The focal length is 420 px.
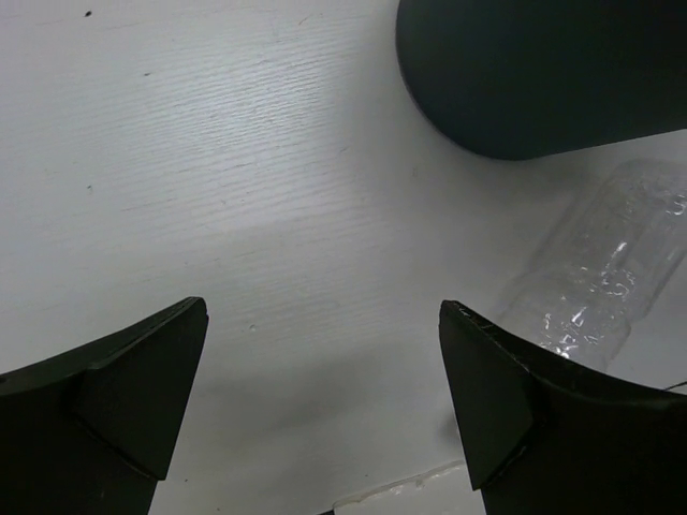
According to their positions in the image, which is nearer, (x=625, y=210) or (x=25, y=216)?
(x=25, y=216)

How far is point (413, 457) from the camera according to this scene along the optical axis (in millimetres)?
283

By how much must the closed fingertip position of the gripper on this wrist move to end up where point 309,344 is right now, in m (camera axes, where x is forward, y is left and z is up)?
(0.118, 0.011, -0.036)

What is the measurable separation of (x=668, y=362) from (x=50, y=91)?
1.487 feet

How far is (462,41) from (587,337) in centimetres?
22.2

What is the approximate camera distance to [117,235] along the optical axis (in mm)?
245

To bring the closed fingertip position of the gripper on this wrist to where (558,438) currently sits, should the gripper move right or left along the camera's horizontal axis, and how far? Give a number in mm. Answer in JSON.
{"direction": "right", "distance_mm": 42}

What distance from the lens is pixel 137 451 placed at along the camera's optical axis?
0.101m

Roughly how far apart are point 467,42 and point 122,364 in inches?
7.59

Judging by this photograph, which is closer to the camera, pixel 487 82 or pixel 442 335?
pixel 442 335

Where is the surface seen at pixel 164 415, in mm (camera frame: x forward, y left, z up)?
(116, 47, -43)

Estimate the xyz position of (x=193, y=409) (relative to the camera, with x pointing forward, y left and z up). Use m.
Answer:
(0.257, 0.087, -0.091)

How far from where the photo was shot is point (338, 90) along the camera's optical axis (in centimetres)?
26.3

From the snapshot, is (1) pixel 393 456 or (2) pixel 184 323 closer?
(2) pixel 184 323

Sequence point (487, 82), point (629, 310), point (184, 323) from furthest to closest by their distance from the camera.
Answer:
1. point (629, 310)
2. point (487, 82)
3. point (184, 323)

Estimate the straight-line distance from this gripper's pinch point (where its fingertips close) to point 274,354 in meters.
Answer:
0.126

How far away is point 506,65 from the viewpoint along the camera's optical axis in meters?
0.179

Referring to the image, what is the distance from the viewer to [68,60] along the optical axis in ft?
0.774

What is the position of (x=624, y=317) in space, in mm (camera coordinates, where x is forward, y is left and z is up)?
(301, -209, -40)

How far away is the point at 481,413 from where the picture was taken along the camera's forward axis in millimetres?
106

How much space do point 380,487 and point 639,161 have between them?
0.968 ft

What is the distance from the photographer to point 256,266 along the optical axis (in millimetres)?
259

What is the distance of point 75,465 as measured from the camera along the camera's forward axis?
77 mm

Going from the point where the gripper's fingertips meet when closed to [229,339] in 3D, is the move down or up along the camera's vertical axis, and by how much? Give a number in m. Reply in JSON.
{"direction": "down", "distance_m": 0.031}

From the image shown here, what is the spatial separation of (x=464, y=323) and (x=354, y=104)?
18.7cm

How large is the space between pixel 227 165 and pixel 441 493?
25.8 cm

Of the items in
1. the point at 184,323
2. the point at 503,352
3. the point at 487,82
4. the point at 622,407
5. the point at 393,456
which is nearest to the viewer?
the point at 622,407
